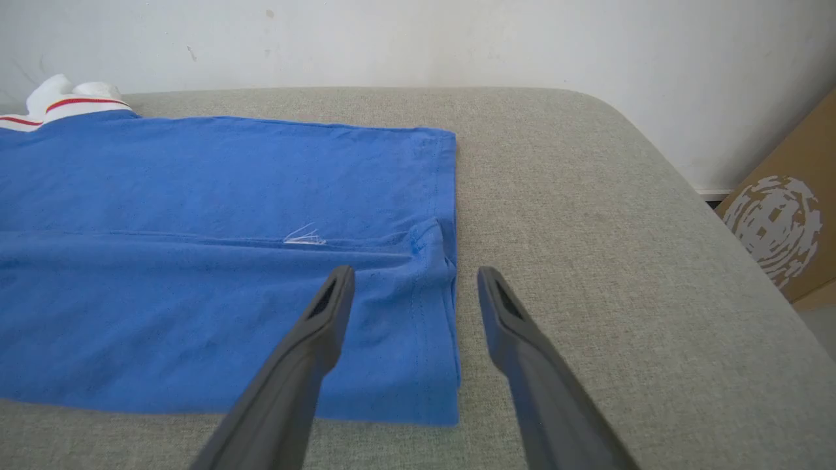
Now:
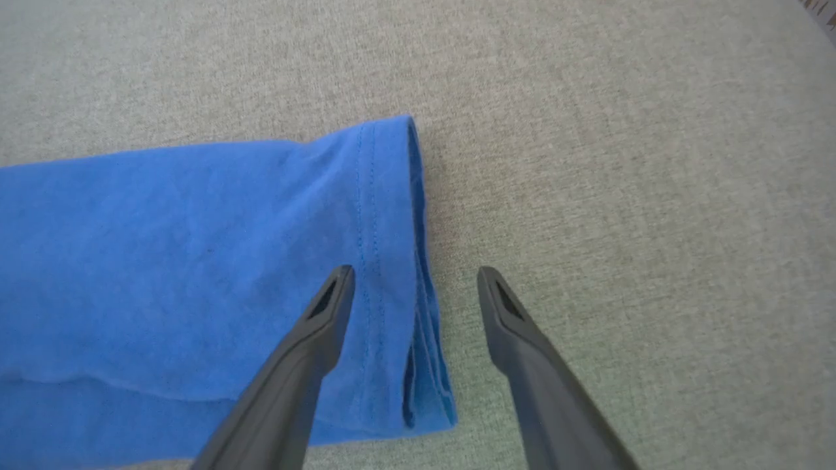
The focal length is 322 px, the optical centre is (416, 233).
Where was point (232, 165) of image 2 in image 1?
hidden
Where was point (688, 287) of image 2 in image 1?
[674, 438]
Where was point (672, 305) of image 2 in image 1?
[663, 452]
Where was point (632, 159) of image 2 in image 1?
[625, 332]
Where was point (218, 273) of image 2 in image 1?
hidden
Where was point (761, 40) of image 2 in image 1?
[705, 257]
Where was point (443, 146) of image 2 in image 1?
hidden
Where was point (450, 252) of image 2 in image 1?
[497, 385]
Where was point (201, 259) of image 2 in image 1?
hidden
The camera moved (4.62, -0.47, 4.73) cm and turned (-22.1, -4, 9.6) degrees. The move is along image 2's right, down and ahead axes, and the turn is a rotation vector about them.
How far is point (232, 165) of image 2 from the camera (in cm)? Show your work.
In image 1: hidden, so can't triangulate
Estimated depth ≈ 13.0 cm
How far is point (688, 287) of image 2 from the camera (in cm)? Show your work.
In image 1: (674, 438)
Lens distortion: too large to triangulate
Estimated depth ≈ 12.0 cm
